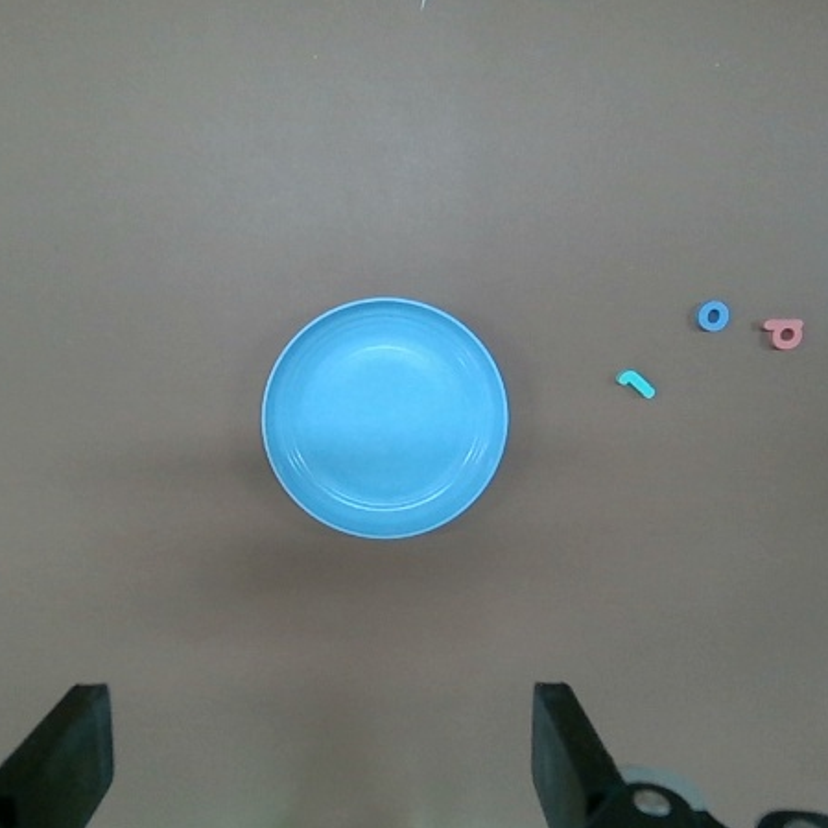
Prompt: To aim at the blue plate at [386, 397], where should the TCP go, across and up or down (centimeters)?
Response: The offset is 2.4 cm right and 5.0 cm up.

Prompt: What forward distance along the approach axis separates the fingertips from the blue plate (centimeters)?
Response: It's 43.1 cm.

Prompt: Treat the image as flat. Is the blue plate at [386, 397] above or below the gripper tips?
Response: In the image, the blue plate at [386, 397] is above the gripper tips.

